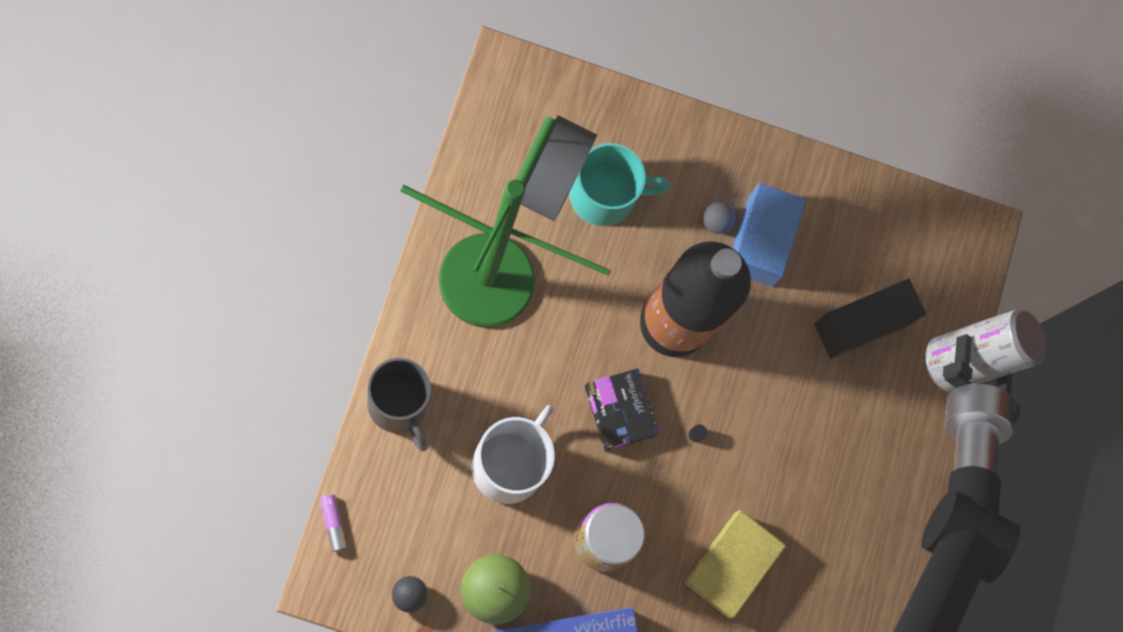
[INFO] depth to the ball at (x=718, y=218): 2.09 m
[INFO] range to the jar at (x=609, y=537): 1.93 m
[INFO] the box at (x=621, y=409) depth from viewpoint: 2.03 m
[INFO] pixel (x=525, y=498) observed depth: 2.01 m
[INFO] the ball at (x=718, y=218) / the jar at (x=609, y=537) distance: 0.43 m
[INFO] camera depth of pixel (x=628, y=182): 2.12 m
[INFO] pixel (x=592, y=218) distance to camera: 2.08 m
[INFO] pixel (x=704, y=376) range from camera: 2.08 m
